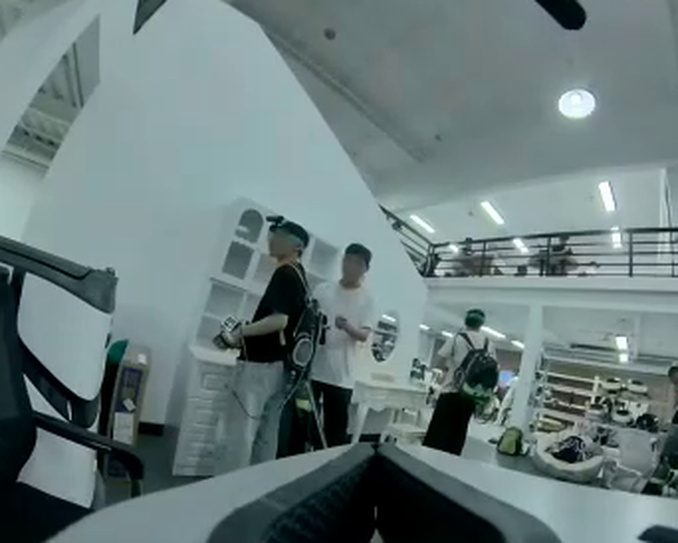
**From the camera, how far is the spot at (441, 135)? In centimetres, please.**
601.0 cm.

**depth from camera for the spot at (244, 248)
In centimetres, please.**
The spot at (244, 248) sits about 216.3 cm away.

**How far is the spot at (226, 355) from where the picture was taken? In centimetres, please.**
It's 193.5 cm away.

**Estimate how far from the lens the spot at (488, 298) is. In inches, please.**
It's roughly 186.9 in from the lens.

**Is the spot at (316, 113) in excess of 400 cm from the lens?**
Nope

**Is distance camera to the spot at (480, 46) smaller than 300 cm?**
Nope

